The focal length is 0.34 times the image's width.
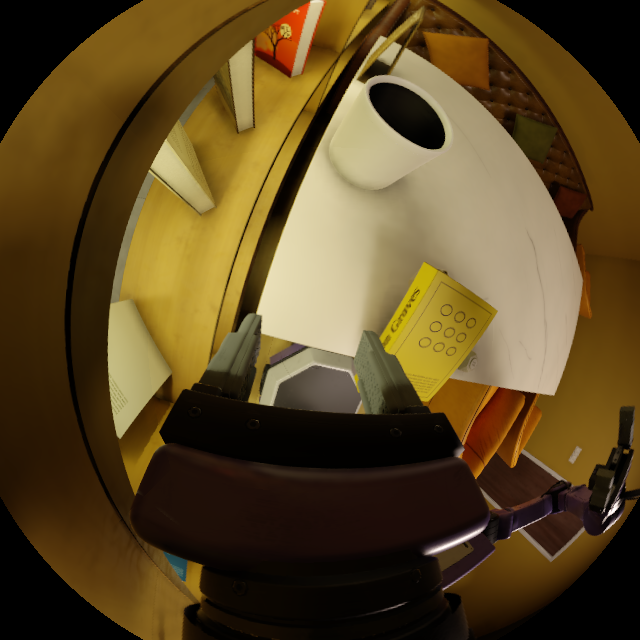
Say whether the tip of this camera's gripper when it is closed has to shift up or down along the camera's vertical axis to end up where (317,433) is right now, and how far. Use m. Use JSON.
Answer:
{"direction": "down", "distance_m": 0.018}

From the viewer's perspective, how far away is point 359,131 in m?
0.182

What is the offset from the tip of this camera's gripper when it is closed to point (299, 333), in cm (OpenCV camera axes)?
(-2.4, 0.6, 17.2)

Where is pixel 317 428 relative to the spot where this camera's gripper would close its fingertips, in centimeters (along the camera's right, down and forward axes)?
(0.6, 1.7, -9.4)

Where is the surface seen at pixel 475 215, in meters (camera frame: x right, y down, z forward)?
(0.343, -0.230, 0.362)

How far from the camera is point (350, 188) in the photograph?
297 mm

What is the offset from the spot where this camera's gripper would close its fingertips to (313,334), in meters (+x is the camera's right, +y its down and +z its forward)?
(-0.003, 0.008, 0.177)

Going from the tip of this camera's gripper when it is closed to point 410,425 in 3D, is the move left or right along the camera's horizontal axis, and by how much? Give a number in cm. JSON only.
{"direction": "right", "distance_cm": 3.7}

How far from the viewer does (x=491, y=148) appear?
13.50 inches

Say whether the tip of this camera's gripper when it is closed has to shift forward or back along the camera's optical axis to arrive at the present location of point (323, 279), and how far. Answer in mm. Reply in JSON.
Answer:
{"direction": "forward", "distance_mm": 164}

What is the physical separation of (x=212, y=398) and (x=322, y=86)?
3.067 ft

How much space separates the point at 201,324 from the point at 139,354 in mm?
139

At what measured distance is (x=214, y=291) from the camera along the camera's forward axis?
15.04 inches

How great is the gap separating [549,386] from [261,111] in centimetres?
172.5

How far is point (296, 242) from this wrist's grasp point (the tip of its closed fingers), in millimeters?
192

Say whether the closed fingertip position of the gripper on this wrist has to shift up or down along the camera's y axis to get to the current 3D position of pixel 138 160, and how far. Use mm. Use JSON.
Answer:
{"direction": "up", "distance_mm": 80}

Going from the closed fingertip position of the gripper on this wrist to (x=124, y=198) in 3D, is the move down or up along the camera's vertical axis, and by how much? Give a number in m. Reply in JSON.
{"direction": "up", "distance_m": 0.064}

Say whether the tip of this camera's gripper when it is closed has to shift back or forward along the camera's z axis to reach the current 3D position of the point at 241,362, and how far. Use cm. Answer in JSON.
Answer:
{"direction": "back", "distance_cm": 5.8}

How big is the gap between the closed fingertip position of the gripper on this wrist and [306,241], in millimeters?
194

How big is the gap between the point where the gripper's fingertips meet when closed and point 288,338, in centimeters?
17.5
